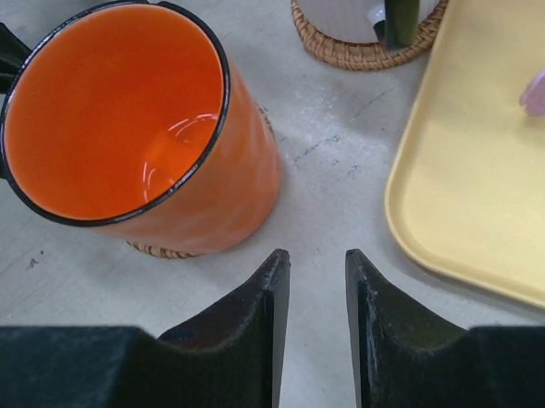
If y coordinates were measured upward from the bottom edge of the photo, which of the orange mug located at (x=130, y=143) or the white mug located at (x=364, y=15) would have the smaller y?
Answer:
The orange mug.
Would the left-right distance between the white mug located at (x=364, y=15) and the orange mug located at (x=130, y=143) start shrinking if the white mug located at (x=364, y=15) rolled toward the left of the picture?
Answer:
Yes.
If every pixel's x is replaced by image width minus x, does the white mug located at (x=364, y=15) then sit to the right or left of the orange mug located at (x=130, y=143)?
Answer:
Left.
